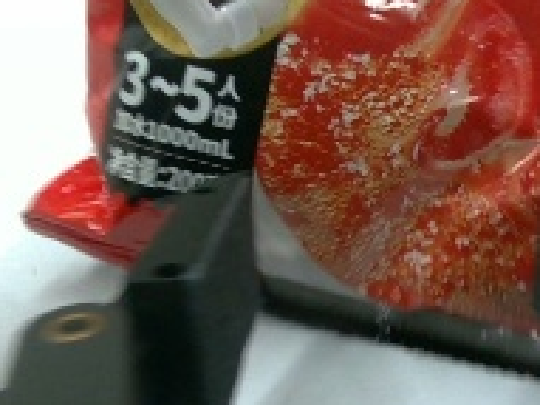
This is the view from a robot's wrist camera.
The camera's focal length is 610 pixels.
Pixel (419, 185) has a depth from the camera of 12 cm.
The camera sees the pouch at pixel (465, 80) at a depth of 12 cm.
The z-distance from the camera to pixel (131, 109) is 13 cm.
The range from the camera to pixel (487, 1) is 12 cm.
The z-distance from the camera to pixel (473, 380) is 13 cm.
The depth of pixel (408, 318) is 13 cm.
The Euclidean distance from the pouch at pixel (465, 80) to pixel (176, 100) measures 6 cm.
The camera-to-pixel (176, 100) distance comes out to 12 cm.
